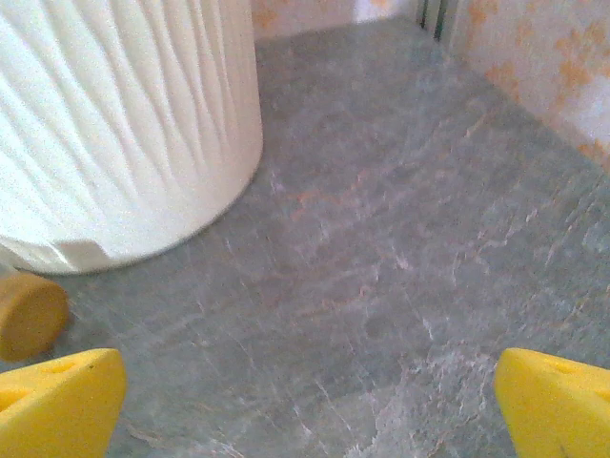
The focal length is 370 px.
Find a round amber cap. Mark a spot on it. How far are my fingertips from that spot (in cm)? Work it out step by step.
Where the fingertips would meet: pixel (310, 366), depth ≈ 9.3 cm
Round amber cap: pixel (29, 315), depth ≈ 17.1 cm
Forward = object depth - fingertip depth = 17.1 - 9.3 = 7.8 cm
Right of the fingertips ≈ -13.0 cm
Down from the fingertips ≈ 0.6 cm
Distance = sqrt(forward^2 + right^2 + down^2) = sqrt(7.8^2 + (-13.0)^2 + 0.6^2) = 15.2 cm
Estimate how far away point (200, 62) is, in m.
0.173
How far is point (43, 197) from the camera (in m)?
0.168
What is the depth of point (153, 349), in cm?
19.1
